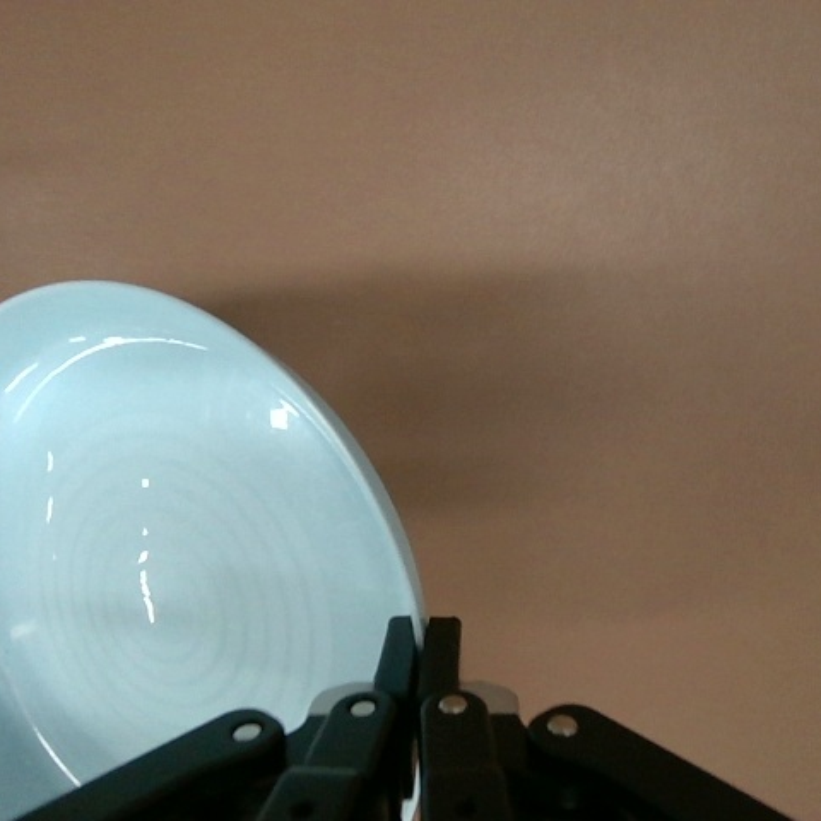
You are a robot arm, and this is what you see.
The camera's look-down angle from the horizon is 74 degrees.
